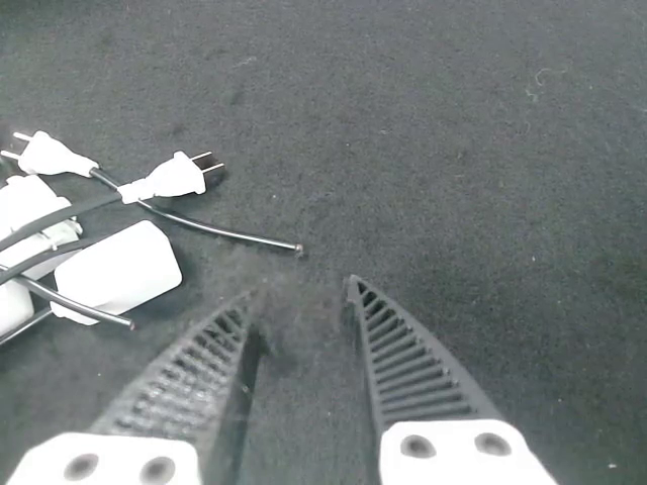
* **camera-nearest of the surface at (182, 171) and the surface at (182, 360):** the surface at (182, 360)
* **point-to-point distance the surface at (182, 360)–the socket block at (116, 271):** 4.4 in
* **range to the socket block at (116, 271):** 7.8 in
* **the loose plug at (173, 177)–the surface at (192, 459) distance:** 6.7 in
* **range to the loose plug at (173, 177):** 8.9 in
